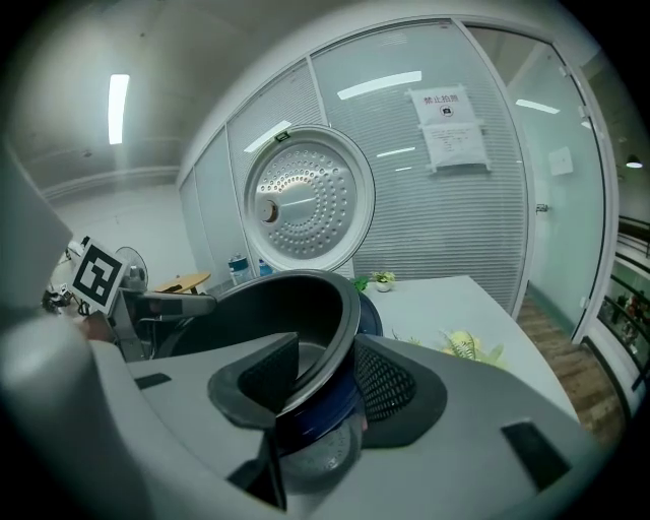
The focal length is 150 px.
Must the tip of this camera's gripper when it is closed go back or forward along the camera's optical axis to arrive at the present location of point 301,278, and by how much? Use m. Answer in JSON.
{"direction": "forward", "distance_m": 0.074}

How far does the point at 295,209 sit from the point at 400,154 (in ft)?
2.51

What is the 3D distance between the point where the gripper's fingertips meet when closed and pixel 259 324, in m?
0.13

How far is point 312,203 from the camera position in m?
0.25

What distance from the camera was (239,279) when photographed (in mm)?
506

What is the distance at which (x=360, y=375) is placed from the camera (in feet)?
0.30

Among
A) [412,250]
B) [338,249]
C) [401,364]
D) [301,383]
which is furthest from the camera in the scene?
[412,250]

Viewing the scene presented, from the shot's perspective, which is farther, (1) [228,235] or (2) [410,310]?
(1) [228,235]

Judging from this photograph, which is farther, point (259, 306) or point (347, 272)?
point (347, 272)

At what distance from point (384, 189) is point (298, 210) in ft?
2.29

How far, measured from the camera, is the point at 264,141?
3.319ft

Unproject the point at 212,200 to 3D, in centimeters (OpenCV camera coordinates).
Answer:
(-136.5, -72.5, 159.5)

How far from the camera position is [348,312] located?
0.410 ft

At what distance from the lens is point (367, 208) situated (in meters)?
0.21

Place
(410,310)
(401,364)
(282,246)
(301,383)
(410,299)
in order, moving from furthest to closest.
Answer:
(410,299)
(410,310)
(282,246)
(301,383)
(401,364)

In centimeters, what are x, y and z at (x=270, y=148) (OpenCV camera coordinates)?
(-9.7, -20.6, 24.2)

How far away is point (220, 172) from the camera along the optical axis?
1.38 m

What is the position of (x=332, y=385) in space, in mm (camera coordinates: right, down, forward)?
(7, 94, 94)

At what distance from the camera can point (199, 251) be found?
2.23 m

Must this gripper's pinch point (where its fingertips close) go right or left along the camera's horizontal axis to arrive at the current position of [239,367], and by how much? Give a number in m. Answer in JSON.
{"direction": "left", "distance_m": 0.032}

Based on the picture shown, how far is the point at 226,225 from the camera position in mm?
1570

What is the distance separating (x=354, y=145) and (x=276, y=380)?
0.27 metres

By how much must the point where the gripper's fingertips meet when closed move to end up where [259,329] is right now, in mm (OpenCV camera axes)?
(-84, 49, 93)

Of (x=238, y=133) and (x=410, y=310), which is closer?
(x=410, y=310)

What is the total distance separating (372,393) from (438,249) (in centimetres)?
89.5

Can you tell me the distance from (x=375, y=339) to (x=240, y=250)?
175.9cm

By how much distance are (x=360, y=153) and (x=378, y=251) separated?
76.4 cm
